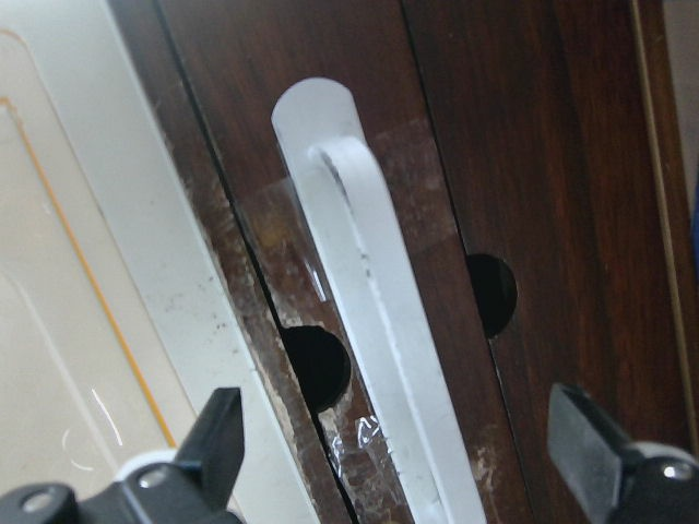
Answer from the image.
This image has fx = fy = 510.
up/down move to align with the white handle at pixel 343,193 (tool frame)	up by 2 inches
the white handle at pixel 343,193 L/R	left
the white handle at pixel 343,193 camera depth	6 inches
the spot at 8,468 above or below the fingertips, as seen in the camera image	below
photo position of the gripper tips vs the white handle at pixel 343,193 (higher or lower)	lower
